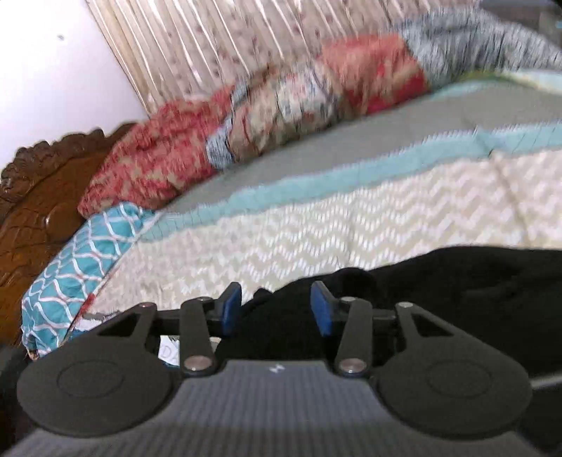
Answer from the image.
The scene depth at the surface at [214, 209] is 22.7 inches.
The scene depth at the surface at [227, 194] is 23.7 inches.
The scene depth at the surface at [433, 139] is 13.9 inches.
